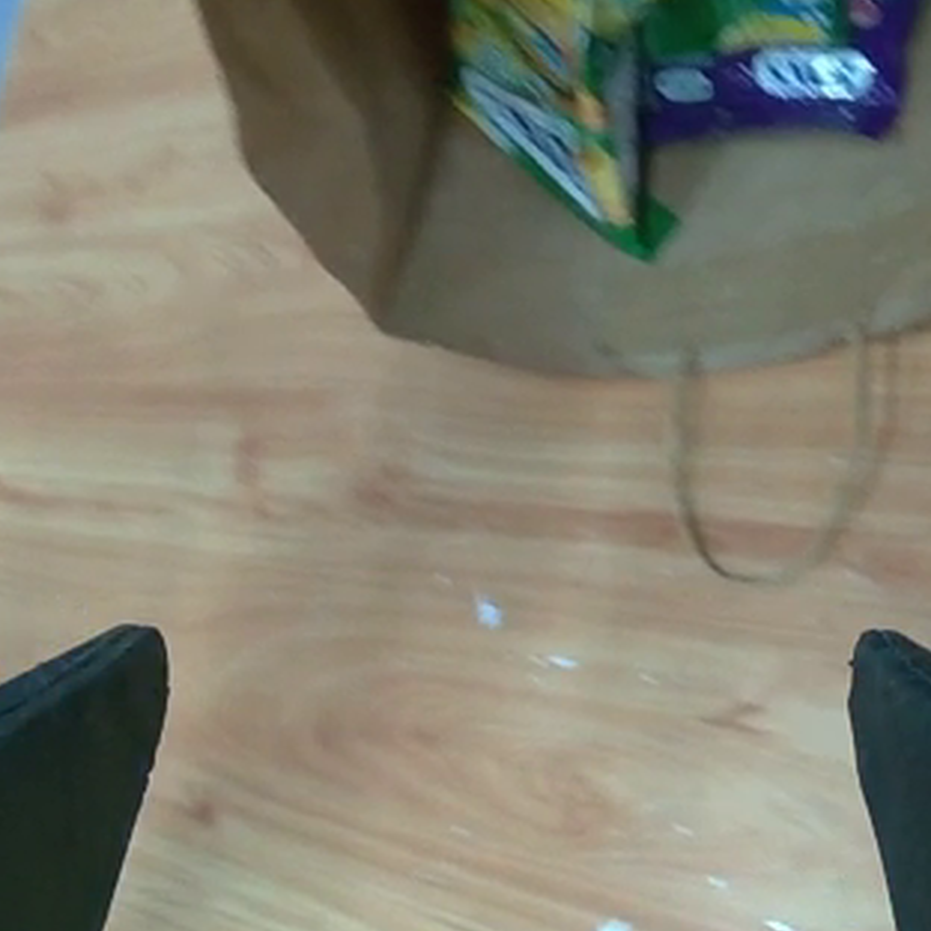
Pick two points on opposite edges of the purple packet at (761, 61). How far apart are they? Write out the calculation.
Physical size ≈ 9.3 cm
Edges: (661, 64), (906, 57)
Size in the image = √((906 - 661)² + (64 - 57)²) = 245 px
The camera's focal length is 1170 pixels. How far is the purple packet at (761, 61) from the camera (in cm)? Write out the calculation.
Depth = focal length · physical size / size in the image = 1170 · 9.3 / 245 = 44.4 cm
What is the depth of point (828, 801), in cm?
38.4
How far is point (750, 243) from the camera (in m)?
0.45
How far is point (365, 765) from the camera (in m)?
0.49
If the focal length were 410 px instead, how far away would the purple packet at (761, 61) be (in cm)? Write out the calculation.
Depth = focal length · physical size / size in the image = 410 · 9.3 / 245 = 15.6 cm
